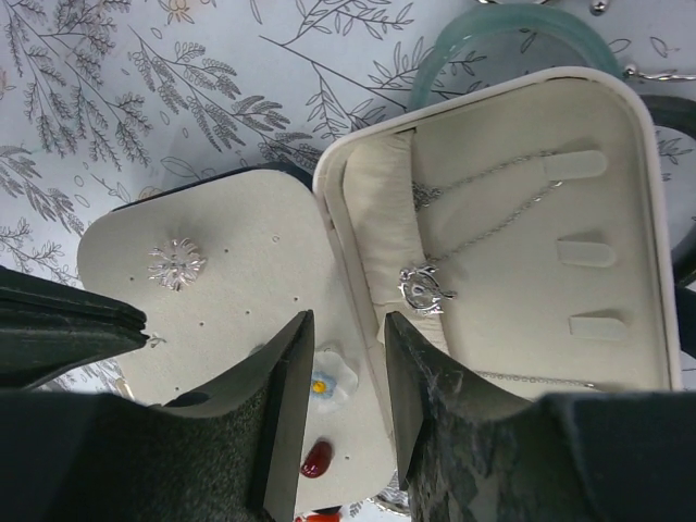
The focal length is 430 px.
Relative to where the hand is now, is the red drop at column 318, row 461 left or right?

Left.

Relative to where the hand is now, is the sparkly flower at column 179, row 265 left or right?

Left.

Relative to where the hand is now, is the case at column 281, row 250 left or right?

Left.

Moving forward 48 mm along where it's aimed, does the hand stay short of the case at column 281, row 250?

No.

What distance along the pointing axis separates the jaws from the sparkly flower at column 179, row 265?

Approximately 2.4 cm.

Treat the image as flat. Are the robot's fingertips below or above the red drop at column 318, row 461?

Above.

